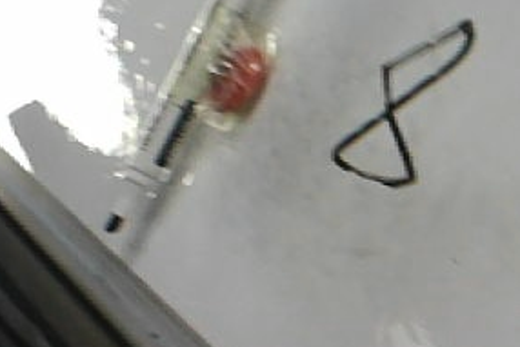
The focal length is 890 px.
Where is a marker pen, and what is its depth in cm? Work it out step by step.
Pixel: (195, 86)
Edge pixels: (175, 61), (246, 97)
Size in the image = sqrt((246 - 175)^2 + (97 - 61)^2) = 80 px
Real size ≈ 3.0 cm
Depth = focal length * real size / size in the image = 890 * 3.0 / 80 = 33.4 cm
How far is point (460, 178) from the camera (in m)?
0.269
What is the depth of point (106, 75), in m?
0.421
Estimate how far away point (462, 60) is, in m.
0.285
